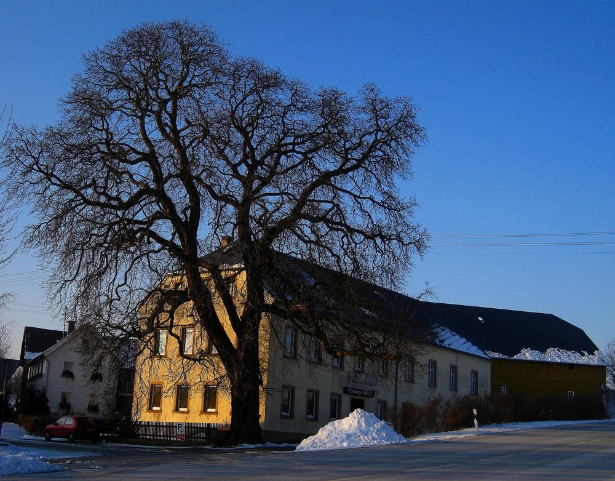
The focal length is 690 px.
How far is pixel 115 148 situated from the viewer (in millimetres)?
28078

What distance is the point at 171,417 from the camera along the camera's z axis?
39812mm

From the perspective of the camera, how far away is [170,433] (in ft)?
114

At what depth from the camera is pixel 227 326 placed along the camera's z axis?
38.9 meters

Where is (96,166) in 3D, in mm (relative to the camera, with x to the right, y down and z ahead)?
(-8331, -2931, 27469)

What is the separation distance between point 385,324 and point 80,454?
12570mm

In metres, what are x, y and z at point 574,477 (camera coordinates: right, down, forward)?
(5.91, 5.25, 15.41)

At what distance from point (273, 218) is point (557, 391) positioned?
152 ft

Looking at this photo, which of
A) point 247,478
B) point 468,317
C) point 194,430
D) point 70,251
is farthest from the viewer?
point 468,317

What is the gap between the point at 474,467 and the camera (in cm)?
1705

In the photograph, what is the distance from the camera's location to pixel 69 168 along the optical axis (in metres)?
27.0

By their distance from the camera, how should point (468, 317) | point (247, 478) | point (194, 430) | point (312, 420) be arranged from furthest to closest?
1. point (468, 317)
2. point (312, 420)
3. point (194, 430)
4. point (247, 478)

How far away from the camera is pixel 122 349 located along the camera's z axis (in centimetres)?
2795

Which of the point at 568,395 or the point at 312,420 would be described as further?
the point at 568,395

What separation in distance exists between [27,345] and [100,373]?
50.7 m

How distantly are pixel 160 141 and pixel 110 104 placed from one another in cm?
251

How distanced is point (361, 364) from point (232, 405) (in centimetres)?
592

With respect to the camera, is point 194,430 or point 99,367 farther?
point 194,430

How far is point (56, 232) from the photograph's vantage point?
2616cm

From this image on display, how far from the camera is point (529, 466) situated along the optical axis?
17469 mm

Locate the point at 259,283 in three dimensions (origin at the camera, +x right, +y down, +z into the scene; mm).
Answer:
(-1895, 1724, 27609)

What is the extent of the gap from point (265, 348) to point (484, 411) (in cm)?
1329
